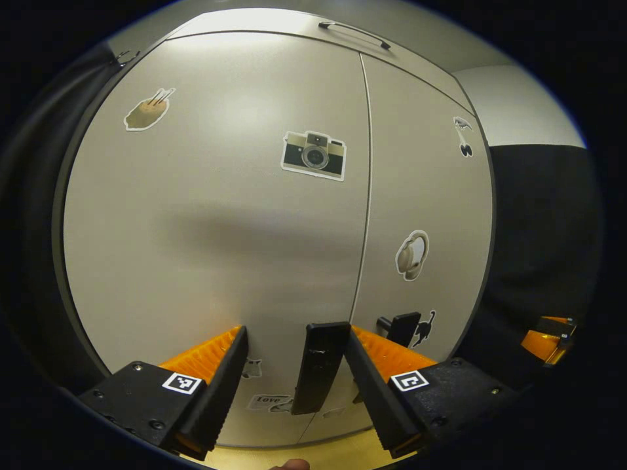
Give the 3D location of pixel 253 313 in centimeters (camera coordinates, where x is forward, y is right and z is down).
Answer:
(16.0, -5.0, 7.5)

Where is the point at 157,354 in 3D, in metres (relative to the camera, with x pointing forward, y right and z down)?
(0.131, -0.151, 0.136)

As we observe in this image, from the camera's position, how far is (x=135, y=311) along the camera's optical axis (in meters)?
0.124

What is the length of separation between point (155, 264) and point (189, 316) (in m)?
0.057

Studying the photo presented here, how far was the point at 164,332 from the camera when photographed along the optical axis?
0.441 feet

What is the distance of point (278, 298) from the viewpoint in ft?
0.543

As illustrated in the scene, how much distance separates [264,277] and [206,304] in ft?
0.184

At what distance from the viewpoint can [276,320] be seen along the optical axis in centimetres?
16.7

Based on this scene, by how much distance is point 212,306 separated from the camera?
0.487ft

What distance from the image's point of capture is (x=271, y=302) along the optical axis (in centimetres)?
16.4

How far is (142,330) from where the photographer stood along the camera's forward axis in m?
0.126

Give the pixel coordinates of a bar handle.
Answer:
(356, 35)

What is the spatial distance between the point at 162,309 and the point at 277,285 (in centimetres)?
10.6

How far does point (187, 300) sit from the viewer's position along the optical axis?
0.141m
